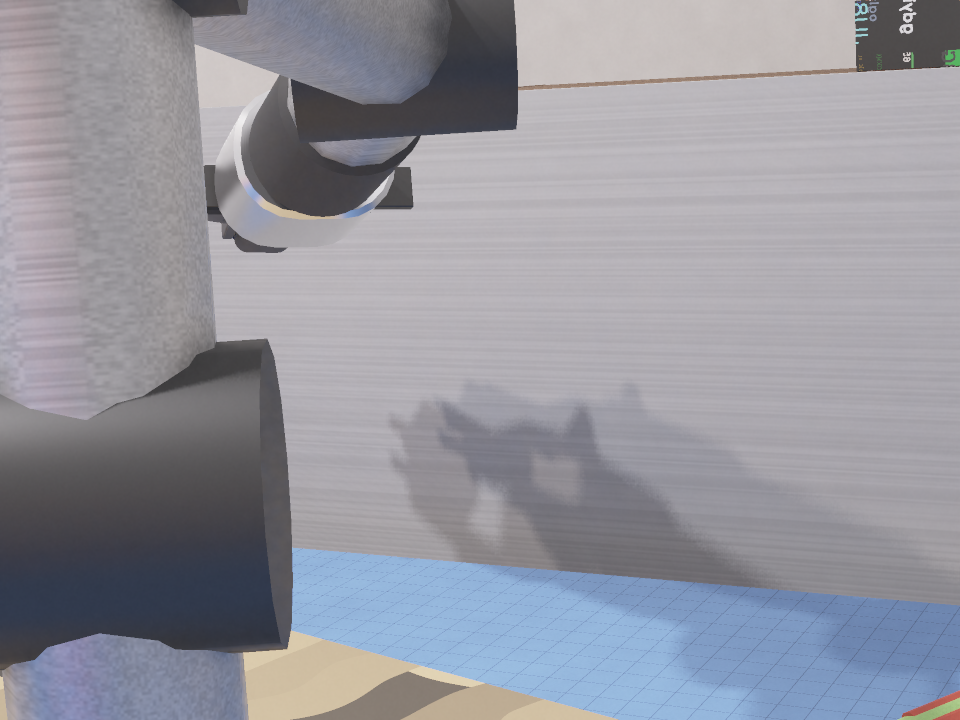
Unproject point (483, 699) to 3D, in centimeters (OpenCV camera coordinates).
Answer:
(0.1, 13.8, 69.5)

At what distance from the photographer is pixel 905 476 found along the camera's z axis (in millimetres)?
839

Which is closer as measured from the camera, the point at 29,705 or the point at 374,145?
the point at 29,705

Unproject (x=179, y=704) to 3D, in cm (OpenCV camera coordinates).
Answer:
(-6.5, 7.4, 36.9)

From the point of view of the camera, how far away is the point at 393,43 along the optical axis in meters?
0.522

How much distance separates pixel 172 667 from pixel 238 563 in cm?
3.3

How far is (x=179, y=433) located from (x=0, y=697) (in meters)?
0.424

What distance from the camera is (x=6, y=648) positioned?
0.362 m

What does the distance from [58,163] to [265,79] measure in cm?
254.6

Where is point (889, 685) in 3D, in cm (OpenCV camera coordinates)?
(16.5, 13.1, 68.9)

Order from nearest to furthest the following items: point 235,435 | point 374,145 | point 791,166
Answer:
point 235,435 < point 374,145 < point 791,166

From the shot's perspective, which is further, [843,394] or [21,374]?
[843,394]

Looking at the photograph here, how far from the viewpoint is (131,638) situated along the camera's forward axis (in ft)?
1.189

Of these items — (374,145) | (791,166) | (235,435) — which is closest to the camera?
(235,435)

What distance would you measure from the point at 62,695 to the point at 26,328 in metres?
0.079

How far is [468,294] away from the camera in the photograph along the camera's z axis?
0.930m

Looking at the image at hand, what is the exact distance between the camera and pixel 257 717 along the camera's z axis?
690mm

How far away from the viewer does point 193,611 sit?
35.7 centimetres

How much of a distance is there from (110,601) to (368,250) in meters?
0.610

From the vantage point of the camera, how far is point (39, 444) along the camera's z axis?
13.89 inches

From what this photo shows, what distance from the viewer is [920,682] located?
691 mm

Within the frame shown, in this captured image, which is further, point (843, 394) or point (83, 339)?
point (843, 394)

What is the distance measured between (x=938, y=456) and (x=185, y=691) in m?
0.542
